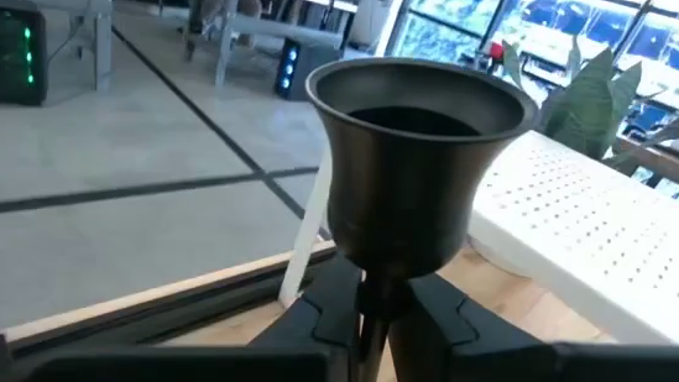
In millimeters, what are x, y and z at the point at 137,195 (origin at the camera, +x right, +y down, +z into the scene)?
(-909, 23, 1791)

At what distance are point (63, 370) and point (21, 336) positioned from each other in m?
0.243

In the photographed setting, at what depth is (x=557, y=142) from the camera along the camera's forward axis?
357 mm

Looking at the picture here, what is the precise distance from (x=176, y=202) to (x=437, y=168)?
1937 mm

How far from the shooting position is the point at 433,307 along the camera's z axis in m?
0.070

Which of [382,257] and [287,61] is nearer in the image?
[382,257]

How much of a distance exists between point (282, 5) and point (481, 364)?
3876 millimetres

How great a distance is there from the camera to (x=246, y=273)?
311 millimetres

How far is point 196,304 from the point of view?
27.0 cm

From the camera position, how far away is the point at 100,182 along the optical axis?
179.9 centimetres

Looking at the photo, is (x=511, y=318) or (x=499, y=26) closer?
(x=511, y=318)

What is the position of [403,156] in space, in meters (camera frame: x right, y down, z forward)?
(0.010, -0.005, 0.060)

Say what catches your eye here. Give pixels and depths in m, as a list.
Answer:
- slim candle stick holder [414,162]: 0.061 m

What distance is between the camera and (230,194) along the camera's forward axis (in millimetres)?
2026

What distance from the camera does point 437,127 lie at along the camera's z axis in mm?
83

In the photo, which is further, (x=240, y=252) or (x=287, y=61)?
(x=287, y=61)

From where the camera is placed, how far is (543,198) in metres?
0.220

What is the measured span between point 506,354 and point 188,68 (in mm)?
3942
